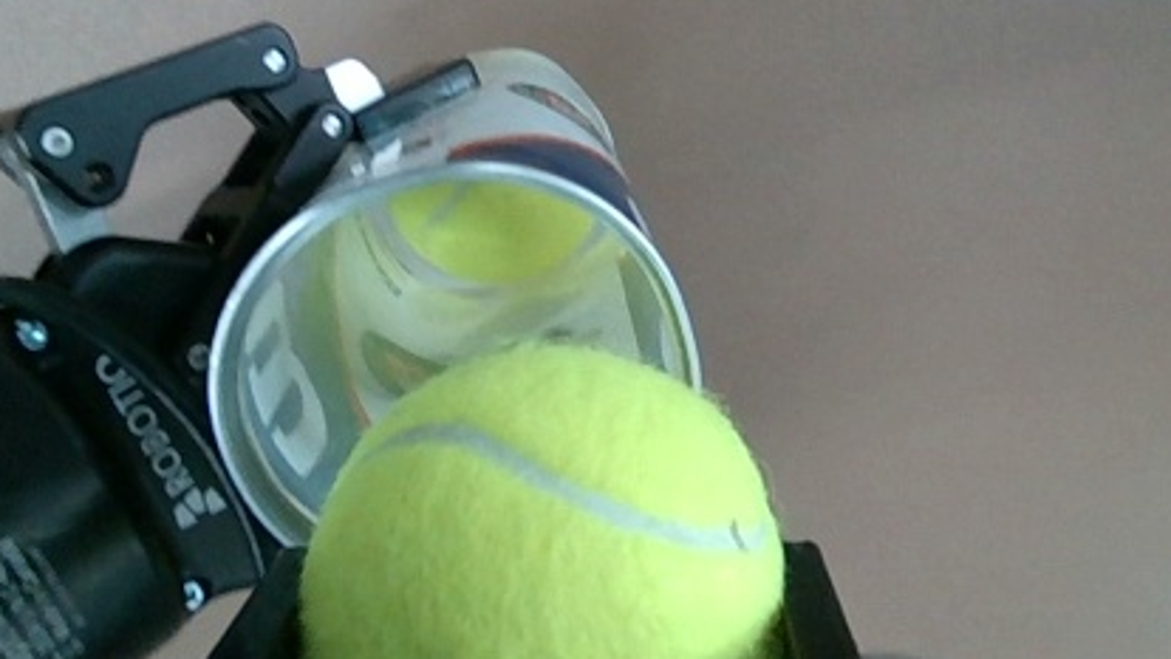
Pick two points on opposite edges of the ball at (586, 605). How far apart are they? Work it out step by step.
True size ~ 5.9 cm
Endpoints: (304, 605), (779, 605)
Apparent size = 779 - 304 = 475 px
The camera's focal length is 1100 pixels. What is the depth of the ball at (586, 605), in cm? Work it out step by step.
Depth = focal length * true size / apparent size = 1100 * 5.9 / 475 = 13.7 cm
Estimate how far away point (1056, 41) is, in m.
0.402
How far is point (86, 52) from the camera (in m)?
0.427
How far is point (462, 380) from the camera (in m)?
0.147
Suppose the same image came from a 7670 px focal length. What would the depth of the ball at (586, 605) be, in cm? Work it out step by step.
Depth = focal length * true size / apparent size = 7670 * 5.9 / 475 = 95.3 cm
